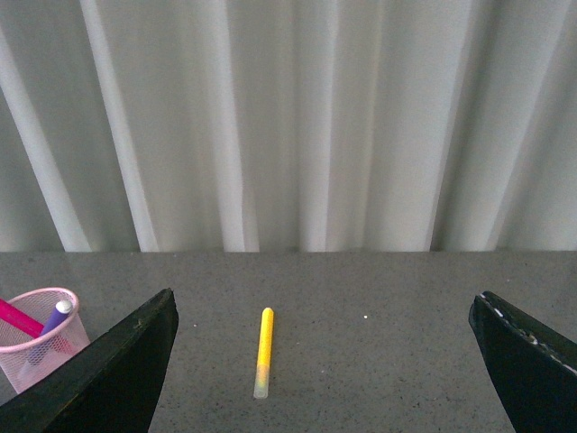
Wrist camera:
required lateral move for the pink pen at column 11, row 315 - left
the pink pen at column 11, row 315 approach depth from the fingertips - 19.7 cm
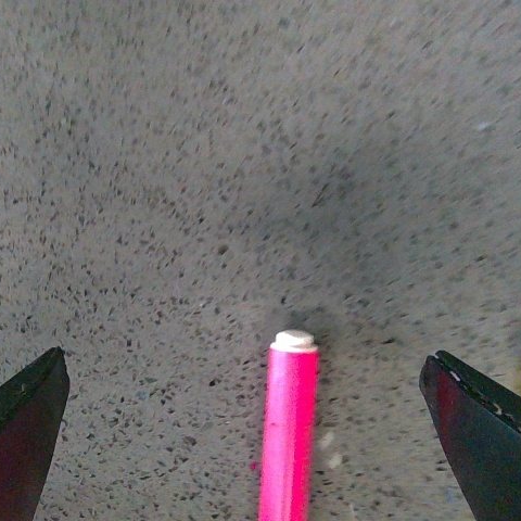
required lateral move for the pink pen at column 293, row 355 - right
the pink pen at column 293, row 355 approach depth from the fingertips - 3.0 cm
